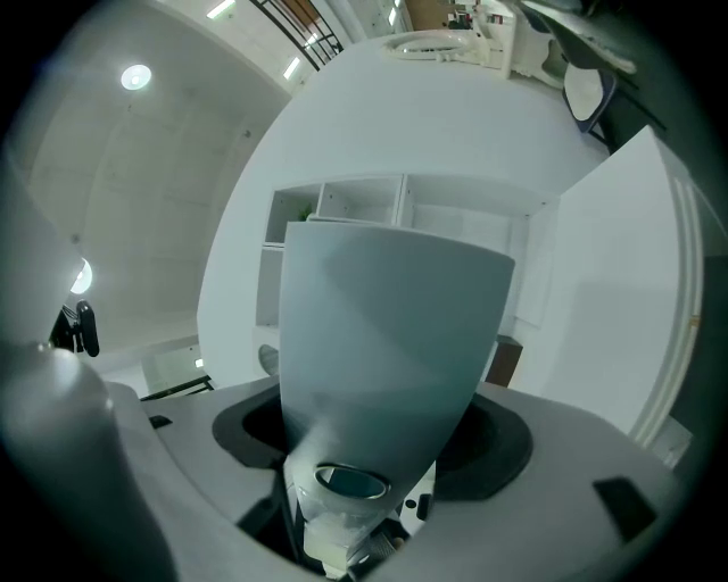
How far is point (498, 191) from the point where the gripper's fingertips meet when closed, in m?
0.703

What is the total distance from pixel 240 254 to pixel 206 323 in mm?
1170

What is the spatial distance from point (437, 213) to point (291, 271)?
77.6 centimetres

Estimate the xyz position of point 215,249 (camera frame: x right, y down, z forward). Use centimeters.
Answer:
(-157.1, -43.2, 144.0)

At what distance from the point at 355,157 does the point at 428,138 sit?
354 mm

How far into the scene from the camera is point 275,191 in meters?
0.701

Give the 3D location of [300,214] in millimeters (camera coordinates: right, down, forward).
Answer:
(-292, -346, 713)

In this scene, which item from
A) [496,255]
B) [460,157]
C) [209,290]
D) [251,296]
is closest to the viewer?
[496,255]

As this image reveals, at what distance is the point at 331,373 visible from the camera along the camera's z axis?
2.46 inches

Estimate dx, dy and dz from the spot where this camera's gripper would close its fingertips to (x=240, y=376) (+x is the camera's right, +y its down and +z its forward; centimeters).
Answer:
(-118.3, 77.1, 121.8)

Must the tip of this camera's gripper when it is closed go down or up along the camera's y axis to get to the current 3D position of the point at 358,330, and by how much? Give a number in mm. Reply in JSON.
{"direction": "up", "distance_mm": 39}

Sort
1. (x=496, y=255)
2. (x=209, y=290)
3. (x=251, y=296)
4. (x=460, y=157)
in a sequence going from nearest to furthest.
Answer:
(x=496, y=255)
(x=460, y=157)
(x=251, y=296)
(x=209, y=290)

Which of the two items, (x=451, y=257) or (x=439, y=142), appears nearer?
(x=451, y=257)

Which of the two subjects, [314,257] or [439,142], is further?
[439,142]

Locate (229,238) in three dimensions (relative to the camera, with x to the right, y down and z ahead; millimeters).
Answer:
(-1260, -486, 1309)

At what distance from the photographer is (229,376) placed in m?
1.434

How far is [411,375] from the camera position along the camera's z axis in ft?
0.194

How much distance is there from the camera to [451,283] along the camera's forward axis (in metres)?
0.054

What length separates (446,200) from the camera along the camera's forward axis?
613mm

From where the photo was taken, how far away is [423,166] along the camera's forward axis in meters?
0.572

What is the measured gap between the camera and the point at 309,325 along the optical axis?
0.062 m

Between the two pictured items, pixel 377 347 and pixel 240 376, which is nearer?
pixel 377 347

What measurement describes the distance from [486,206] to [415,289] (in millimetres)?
764

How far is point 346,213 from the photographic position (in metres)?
0.773

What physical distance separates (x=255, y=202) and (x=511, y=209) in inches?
63.25

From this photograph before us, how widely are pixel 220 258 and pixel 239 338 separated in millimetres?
815

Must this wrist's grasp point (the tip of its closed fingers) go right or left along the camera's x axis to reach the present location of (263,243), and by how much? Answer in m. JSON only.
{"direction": "left", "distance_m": 0.477}
